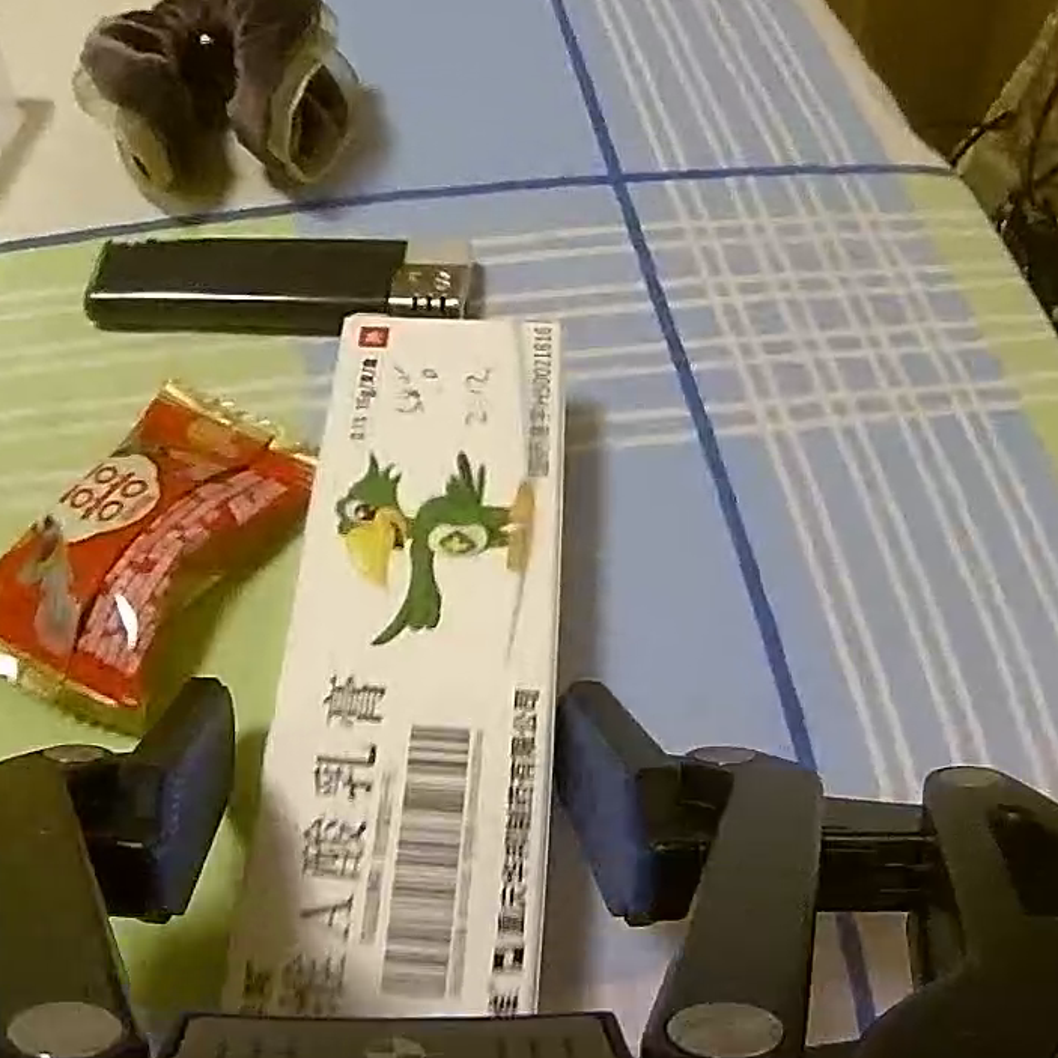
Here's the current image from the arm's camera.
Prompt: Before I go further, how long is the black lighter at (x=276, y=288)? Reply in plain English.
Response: Somewhere around 8.4 cm.

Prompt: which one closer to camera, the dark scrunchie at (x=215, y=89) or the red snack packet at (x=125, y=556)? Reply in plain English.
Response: The red snack packet is nearer.

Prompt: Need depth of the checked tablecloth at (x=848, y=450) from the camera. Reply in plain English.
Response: Its depth is about 21.0 cm.

